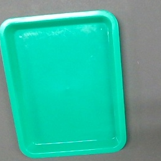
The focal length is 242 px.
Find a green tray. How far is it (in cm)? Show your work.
Position in the image: (64, 83)
Edge pixels: (57, 14), (69, 155)
Size in the image = √((69 − 57)² + (155 − 14)²) = 142 px
True size ≈ 33.0 cm
Depth = focal length × true size ÷ size in the image = 242 × 33.0 ÷ 142 = 56.2 cm
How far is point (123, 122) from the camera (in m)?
0.57
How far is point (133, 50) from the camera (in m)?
0.56
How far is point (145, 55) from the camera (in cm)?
56.1
